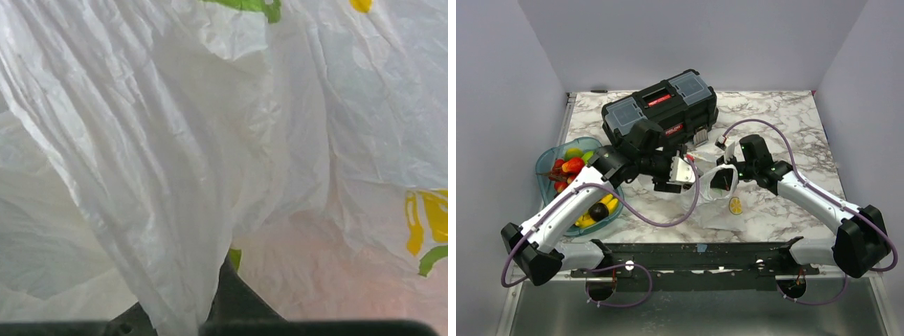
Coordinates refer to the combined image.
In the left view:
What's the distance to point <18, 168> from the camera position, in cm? 19.8
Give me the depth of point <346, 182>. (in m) 0.199
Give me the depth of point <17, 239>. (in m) 0.200
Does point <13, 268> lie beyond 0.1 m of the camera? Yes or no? Yes.
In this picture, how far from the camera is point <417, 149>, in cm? 20.4
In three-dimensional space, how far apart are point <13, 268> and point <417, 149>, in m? 0.207
